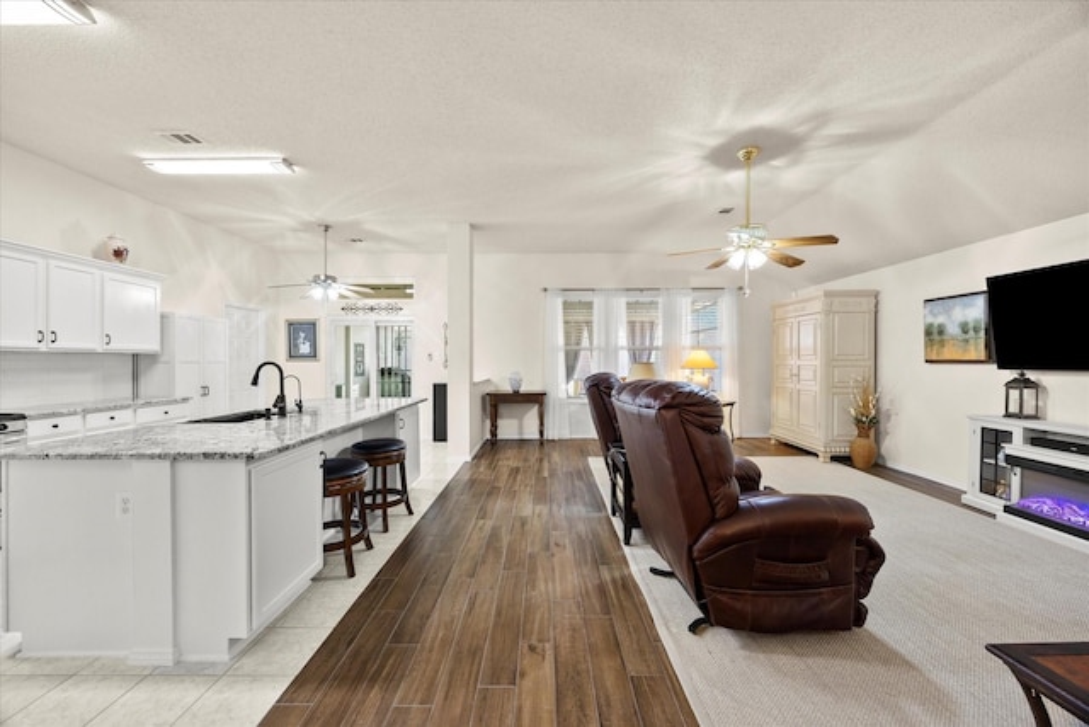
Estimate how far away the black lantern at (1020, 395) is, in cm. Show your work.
Endpoints: (1022, 370), (1022, 419)
Physical size: about 39.0 cm
Size in the image = 419 - 370 = 49 px
Focal length: about 460 px
Depth = focal length * physical size / size in the image = 460 * 39.0 / 49 = 366.1 cm
